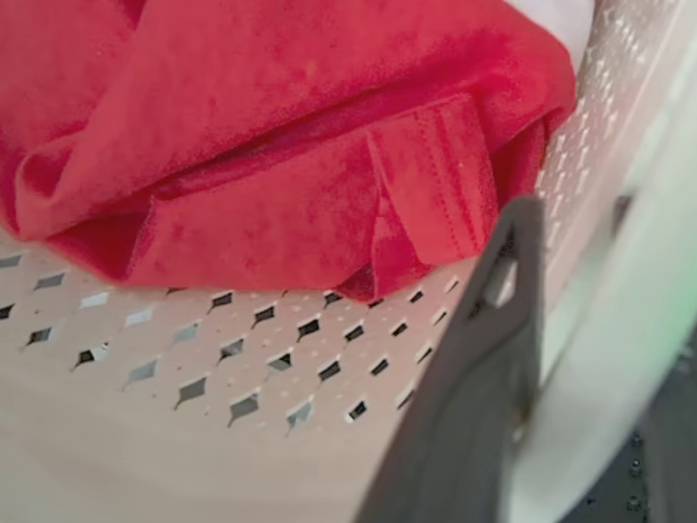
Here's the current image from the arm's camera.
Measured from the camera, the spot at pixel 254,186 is 8in away.
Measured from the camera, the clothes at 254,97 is 7in away.
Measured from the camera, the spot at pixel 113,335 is 8in away.
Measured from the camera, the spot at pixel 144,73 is 7in away.
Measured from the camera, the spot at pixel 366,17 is 7in away.
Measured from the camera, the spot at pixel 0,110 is 9in away.
